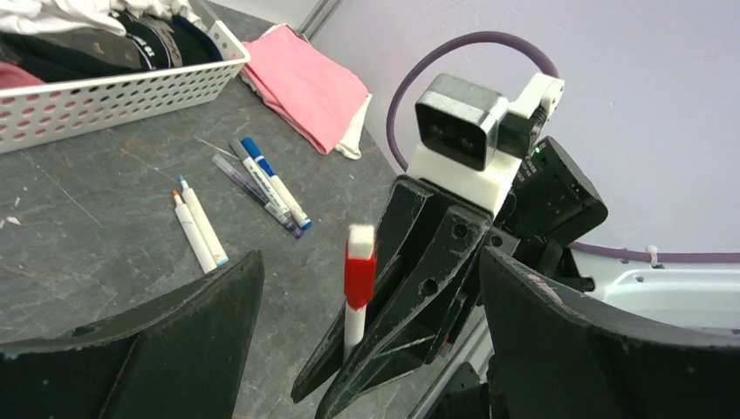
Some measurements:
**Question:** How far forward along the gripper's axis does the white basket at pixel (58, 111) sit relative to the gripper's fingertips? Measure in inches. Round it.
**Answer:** 7 inches.

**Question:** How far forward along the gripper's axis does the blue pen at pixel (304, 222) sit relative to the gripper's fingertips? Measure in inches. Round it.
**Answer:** 8 inches.

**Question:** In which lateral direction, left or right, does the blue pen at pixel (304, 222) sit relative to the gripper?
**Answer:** Left.

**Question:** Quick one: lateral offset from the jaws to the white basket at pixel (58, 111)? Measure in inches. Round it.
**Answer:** Left 10 inches.

